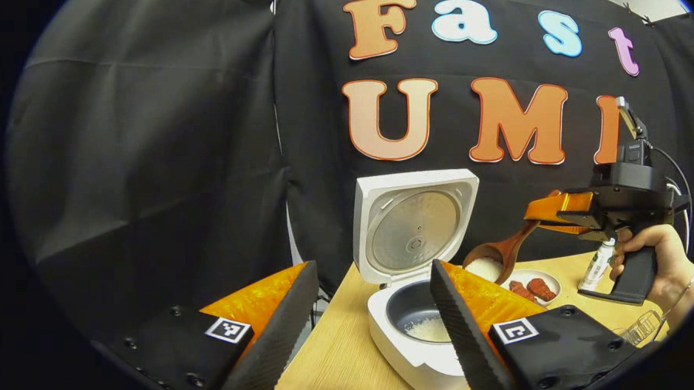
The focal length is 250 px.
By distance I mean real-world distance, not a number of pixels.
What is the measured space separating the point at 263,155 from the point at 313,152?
19.4 centimetres

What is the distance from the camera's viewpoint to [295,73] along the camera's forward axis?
84.0 cm

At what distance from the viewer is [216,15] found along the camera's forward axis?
525 millimetres

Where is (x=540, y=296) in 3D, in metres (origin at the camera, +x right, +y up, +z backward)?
(0.504, -0.342, -0.466)

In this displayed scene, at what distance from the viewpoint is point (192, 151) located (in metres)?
0.578

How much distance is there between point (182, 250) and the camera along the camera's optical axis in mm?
552

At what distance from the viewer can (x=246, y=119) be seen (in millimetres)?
755

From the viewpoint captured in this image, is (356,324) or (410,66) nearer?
(356,324)

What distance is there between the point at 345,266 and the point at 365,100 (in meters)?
0.791

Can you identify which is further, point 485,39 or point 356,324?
point 485,39

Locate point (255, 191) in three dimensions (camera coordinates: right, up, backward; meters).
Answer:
(-0.319, 0.005, -0.821)

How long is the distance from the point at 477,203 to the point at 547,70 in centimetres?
61.5

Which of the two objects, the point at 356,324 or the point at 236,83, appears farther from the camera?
the point at 236,83

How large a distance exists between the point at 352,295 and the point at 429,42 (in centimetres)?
96.0

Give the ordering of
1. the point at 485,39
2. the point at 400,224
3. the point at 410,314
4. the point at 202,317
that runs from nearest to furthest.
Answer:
the point at 202,317, the point at 400,224, the point at 410,314, the point at 485,39

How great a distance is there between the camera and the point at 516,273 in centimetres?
59.6

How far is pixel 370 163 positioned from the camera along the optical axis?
875mm

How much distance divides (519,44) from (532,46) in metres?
0.052

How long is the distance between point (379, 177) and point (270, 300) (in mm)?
276

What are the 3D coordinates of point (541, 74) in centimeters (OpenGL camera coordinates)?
(66.6, 45.2, -55.4)

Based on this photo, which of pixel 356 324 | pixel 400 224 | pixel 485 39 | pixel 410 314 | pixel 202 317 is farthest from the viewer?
pixel 485 39

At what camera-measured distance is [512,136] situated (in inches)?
25.93

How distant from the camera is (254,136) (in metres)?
0.802
